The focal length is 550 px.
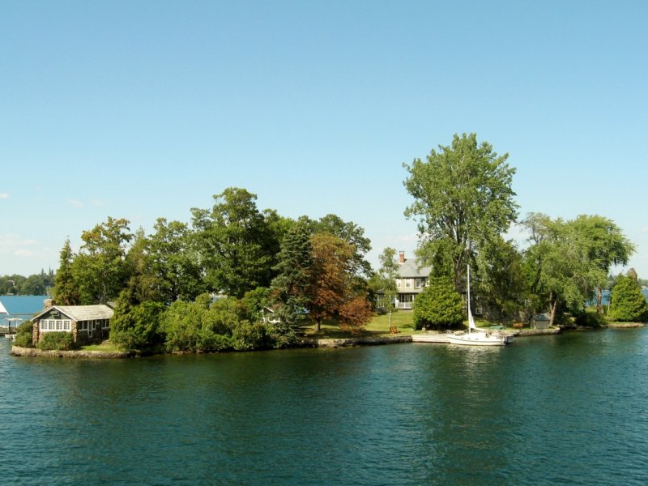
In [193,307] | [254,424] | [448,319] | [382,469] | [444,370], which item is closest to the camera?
[382,469]

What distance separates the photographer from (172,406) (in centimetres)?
3953

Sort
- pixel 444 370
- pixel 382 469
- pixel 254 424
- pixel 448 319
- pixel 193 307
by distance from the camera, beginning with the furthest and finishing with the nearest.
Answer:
pixel 448 319
pixel 193 307
pixel 444 370
pixel 254 424
pixel 382 469

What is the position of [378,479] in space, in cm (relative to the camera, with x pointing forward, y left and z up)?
(2672, -266, -1152)

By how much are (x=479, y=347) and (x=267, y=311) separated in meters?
27.4

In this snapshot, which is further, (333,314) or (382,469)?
(333,314)

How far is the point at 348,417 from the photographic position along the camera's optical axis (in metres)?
37.1

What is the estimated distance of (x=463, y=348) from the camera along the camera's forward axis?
225 feet

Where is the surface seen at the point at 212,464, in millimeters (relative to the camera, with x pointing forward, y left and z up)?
(28582, 5850, -11641)

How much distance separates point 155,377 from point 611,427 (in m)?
36.6

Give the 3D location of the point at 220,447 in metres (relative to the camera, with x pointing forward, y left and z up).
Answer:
(31.14, 5.91, -11.71)

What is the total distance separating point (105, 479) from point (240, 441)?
7.90m

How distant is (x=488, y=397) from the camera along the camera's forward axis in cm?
4212

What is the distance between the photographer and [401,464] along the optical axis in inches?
1126

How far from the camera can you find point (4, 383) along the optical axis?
4808cm

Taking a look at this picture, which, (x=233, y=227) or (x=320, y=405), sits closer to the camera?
(x=320, y=405)

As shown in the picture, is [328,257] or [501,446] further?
[328,257]

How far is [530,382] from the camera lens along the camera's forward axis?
47149 millimetres

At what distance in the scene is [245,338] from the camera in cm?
6579

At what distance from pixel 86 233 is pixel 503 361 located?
5804cm

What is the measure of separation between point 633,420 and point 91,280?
67298 mm

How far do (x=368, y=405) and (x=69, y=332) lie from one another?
138 feet

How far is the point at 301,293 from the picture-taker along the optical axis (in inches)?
2806
